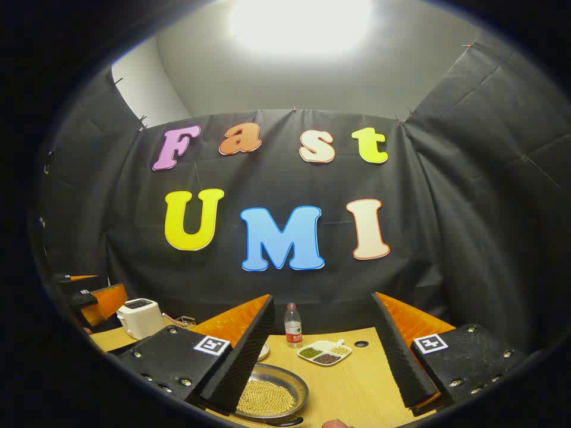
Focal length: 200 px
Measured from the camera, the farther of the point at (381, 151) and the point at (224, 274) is the point at (381, 151).
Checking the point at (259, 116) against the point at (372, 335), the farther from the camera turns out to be the point at (259, 116).
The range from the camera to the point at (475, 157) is 0.449 m.
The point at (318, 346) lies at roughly 0.525 m from the camera.
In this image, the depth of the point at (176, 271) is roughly 0.767 m.
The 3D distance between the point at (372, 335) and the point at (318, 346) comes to 0.226 m.
